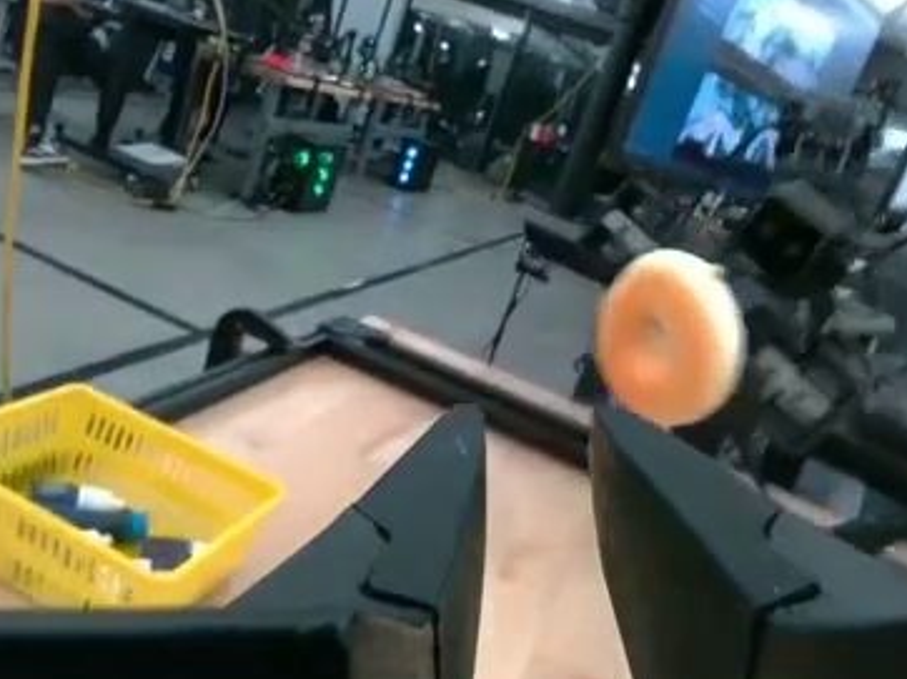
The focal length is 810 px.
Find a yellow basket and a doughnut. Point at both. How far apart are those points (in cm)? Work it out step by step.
Yellow basket: pixel (66, 434), depth ≈ 47.9 cm
Doughnut: pixel (667, 331), depth ≈ 40.3 cm
Offset across the image ≈ 34.3 cm
Depth offset = 47.9 - 40.3 = 7.6 cm
Total distance = √(offset across the image² + depth offset²) = √(34.3² + 7.6²) = 35.1 cm
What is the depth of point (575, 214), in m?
1.293
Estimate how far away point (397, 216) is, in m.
5.474
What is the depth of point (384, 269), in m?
4.407
